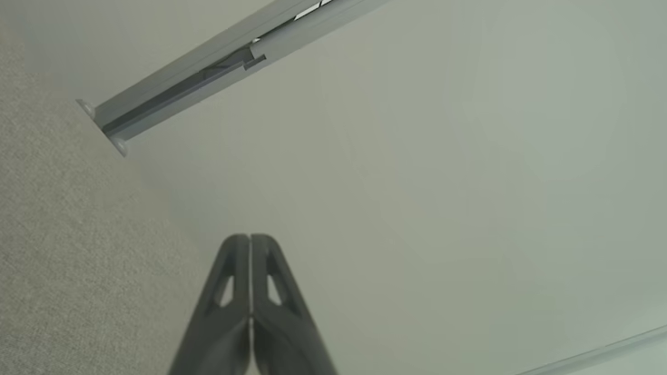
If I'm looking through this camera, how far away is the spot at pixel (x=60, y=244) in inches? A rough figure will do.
9 inches
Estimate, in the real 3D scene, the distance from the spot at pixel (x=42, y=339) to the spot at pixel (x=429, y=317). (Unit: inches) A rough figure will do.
36 inches
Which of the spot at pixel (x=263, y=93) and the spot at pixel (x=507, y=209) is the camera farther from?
the spot at pixel (x=507, y=209)
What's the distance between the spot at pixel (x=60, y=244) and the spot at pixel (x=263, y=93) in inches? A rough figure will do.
19 inches
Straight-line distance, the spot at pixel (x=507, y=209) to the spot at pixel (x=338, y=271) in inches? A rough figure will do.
13 inches
